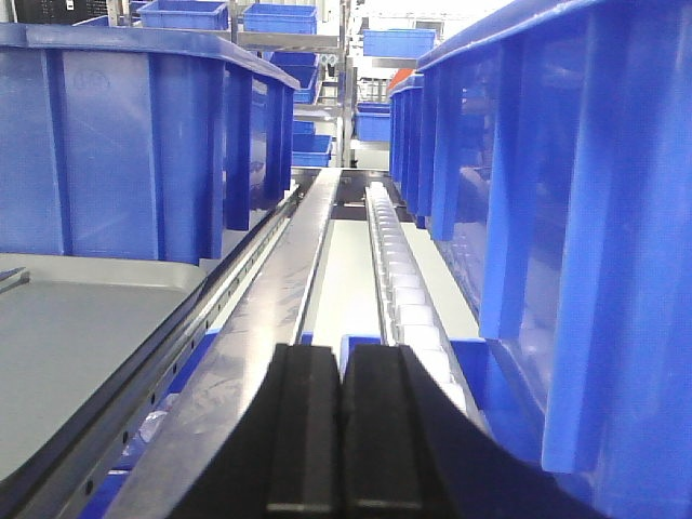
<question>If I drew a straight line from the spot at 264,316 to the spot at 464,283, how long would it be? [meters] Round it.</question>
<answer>Looks like 0.17 m.</answer>
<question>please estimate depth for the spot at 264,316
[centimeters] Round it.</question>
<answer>Depth: 34 cm.</answer>
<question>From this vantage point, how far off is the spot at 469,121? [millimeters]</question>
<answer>Depth: 360 mm.</answer>
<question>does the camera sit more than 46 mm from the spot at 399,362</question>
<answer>Yep</answer>
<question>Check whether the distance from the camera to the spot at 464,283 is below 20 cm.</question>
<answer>Nope</answer>
